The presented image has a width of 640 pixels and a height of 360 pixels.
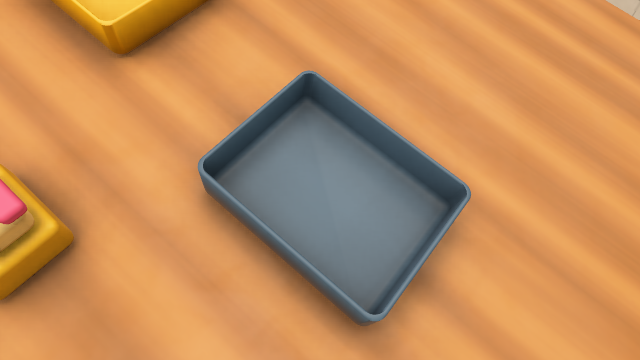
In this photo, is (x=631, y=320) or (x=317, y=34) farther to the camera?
(x=317, y=34)

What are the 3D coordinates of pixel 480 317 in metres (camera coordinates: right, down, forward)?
(0.094, 0.080, 0.235)

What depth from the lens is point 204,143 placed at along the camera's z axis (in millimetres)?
262

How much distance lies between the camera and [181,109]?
0.270 m

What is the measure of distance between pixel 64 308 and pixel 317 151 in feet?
0.548

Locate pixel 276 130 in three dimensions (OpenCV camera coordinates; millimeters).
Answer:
(-29, -33, 269)

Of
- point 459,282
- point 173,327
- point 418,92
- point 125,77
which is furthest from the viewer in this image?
point 418,92

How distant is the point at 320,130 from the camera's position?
10.74 inches

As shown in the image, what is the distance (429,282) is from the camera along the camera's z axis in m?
0.240

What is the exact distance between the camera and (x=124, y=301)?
0.708ft

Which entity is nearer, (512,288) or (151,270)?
(151,270)

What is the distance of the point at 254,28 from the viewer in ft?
1.012

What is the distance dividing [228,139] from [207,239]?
60 mm

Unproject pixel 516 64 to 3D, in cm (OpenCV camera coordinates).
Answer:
(15.9, -9.3, 32.5)

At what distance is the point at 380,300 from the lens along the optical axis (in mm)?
227

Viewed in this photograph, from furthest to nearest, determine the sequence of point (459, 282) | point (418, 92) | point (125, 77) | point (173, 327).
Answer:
1. point (418, 92)
2. point (125, 77)
3. point (459, 282)
4. point (173, 327)

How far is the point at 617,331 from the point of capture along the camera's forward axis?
24.1cm

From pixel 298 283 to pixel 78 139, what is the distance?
0.164 metres

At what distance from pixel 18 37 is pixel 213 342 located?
0.249m

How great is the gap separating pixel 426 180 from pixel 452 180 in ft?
0.068

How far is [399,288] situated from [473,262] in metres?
0.069

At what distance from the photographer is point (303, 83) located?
0.870ft
